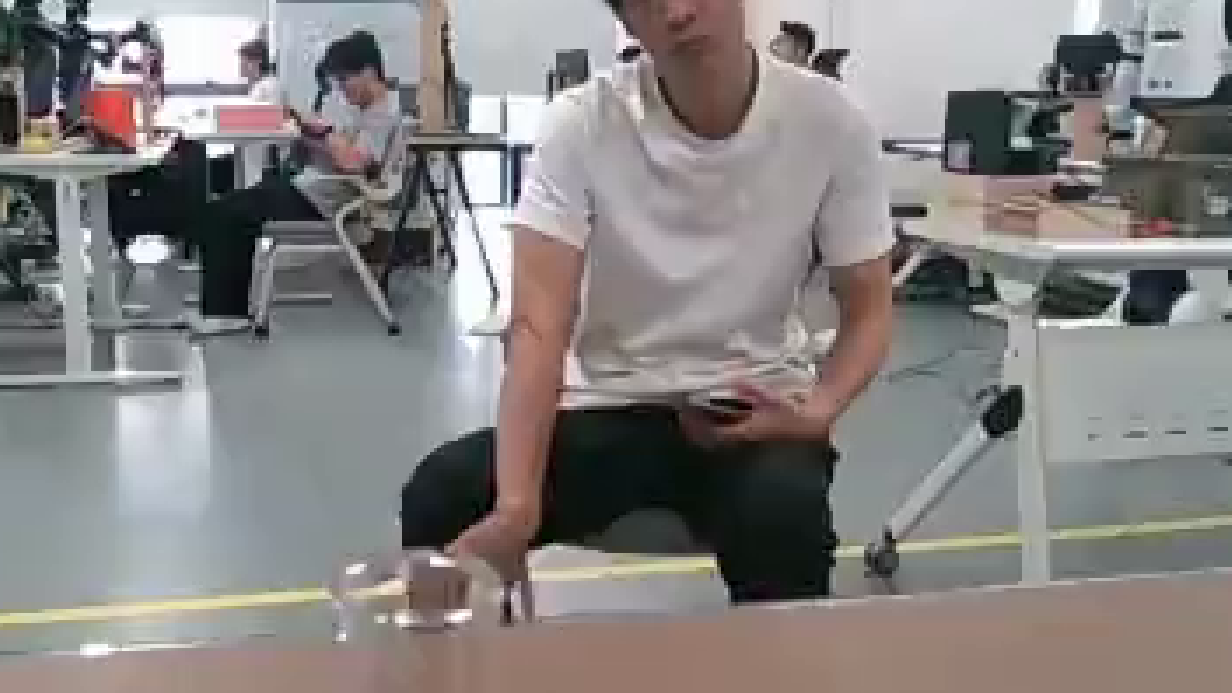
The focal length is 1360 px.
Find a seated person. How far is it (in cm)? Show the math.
Pixel: (684, 292)
Edges: (513, 224), (894, 314)
Span in pixels = sqrt((894 - 513)^2 + (314 - 224)^2) = 391 px
Actual span: about 47.8 cm
Depth = focal length * actual span / span in pixels = 1360 * 47.8 / 391 = 166.3 cm
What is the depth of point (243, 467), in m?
3.545
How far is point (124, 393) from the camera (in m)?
4.265
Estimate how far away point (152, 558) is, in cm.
289.5
